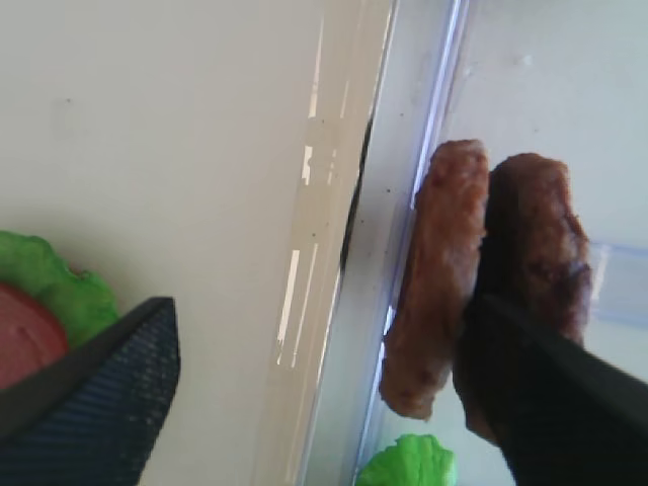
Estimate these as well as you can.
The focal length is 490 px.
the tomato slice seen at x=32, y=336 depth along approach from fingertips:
67 mm
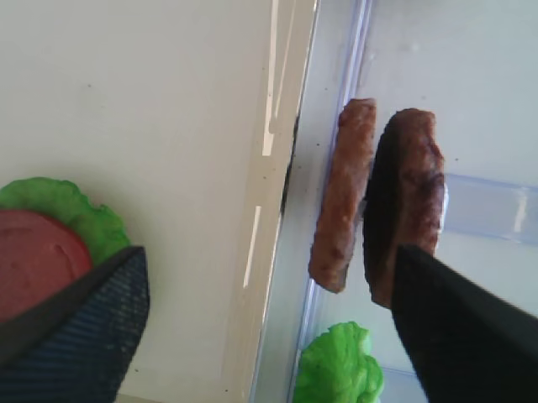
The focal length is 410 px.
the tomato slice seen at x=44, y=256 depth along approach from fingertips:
101 mm
